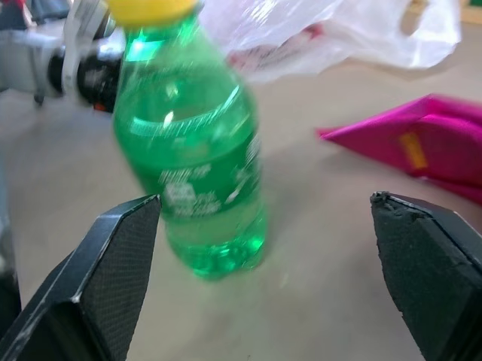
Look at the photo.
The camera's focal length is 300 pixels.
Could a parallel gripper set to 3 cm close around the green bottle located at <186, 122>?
No
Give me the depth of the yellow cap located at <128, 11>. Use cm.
10
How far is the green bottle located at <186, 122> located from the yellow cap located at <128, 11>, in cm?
4
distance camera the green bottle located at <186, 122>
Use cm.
11
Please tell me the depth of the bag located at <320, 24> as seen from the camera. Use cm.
35
